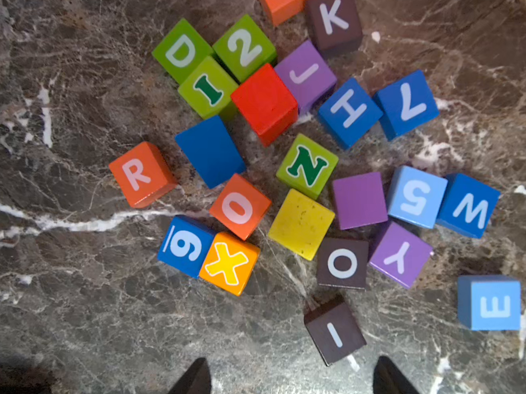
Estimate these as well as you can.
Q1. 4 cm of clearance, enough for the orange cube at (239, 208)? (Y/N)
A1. Y

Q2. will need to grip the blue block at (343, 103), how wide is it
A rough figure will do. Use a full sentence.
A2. The breadth of the blue block at (343, 103) is about 3 cm.

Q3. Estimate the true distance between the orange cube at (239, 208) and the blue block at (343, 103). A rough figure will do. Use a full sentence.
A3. The blue block at (343, 103) lies at a distance from the orange cube at (239, 208) of about 9 cm.

